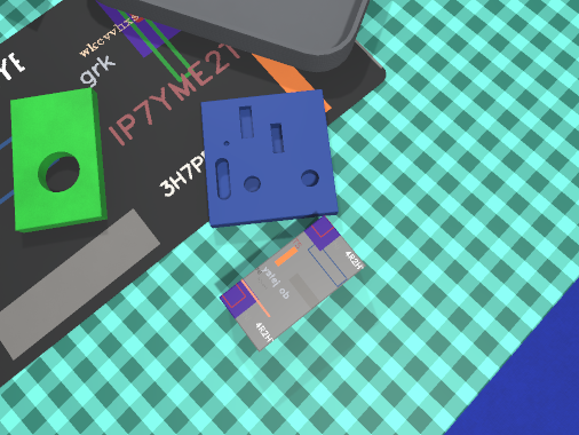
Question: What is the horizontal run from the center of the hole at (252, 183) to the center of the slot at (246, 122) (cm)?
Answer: 5

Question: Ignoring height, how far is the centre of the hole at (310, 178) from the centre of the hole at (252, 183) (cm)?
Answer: 5

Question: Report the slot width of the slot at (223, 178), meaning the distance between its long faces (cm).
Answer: 1

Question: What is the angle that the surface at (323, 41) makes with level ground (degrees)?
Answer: 0

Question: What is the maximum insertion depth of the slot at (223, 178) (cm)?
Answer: 1

